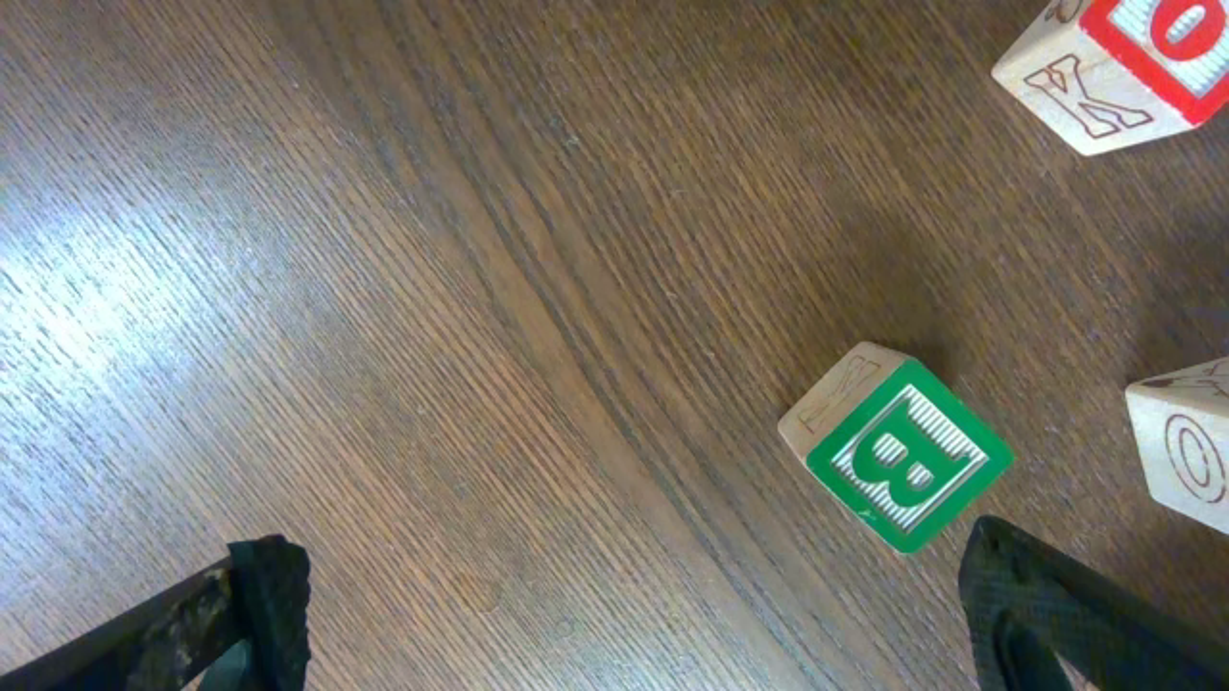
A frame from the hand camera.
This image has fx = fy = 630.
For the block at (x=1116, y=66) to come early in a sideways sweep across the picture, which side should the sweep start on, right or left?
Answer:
Right
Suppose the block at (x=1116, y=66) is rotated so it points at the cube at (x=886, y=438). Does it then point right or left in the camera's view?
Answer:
Left
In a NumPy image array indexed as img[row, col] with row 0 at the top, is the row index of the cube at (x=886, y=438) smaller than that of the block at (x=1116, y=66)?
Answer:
No
